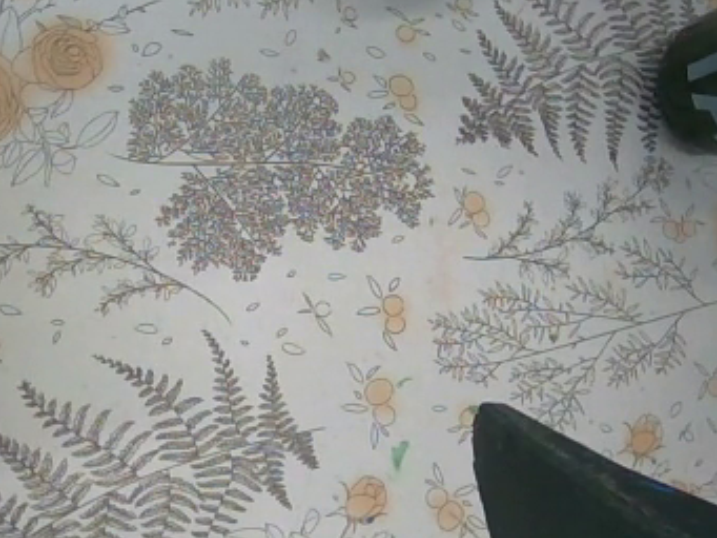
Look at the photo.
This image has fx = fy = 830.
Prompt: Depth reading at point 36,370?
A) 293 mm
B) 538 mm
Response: A)

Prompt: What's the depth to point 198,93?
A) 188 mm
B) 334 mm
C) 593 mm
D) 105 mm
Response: B)

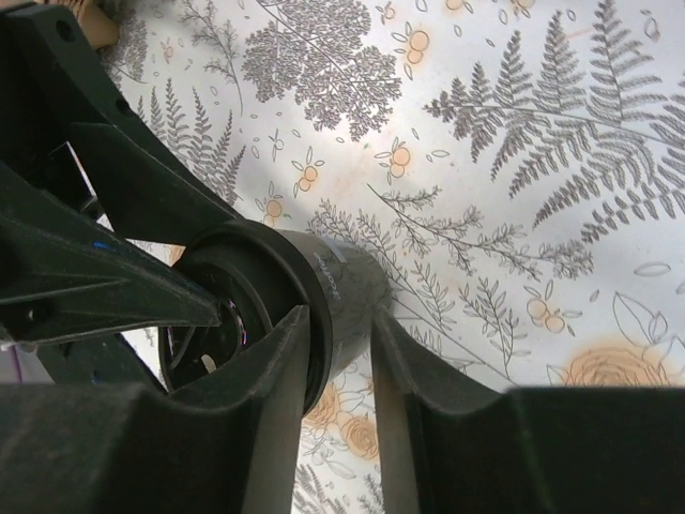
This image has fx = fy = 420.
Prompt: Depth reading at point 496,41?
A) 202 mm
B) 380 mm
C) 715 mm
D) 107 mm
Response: A)

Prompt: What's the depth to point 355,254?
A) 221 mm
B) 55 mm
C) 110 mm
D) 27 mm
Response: A)

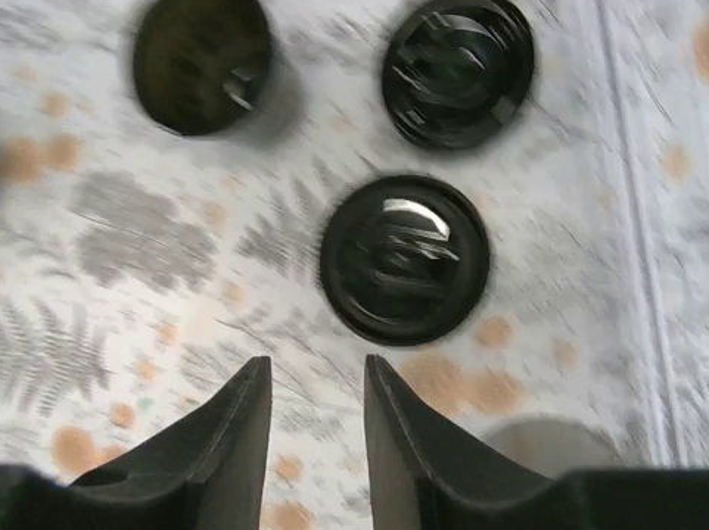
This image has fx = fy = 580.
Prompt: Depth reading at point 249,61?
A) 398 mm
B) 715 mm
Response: A)

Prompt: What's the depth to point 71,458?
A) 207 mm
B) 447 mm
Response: B)

